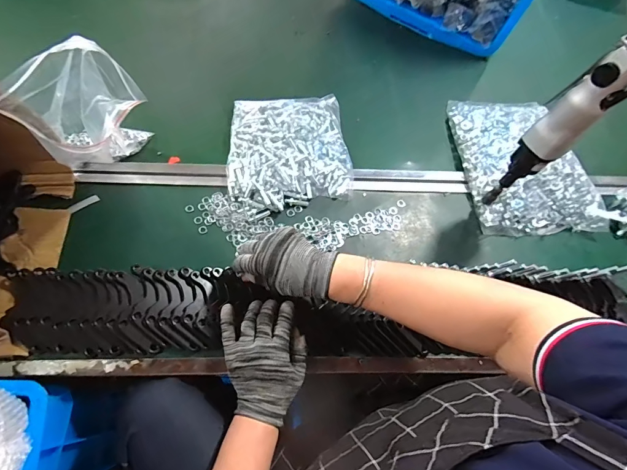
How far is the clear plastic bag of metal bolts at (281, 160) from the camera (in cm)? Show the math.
Edge pixels: (225, 165), (352, 165)
Actual span ≈ 21.2 cm
Apparent span = 352 - 225 = 127 px
Focal length ≈ 350 px
Distance from the camera = focal length * actual span / apparent span = 350 * 21.2 / 127 = 58.4 cm
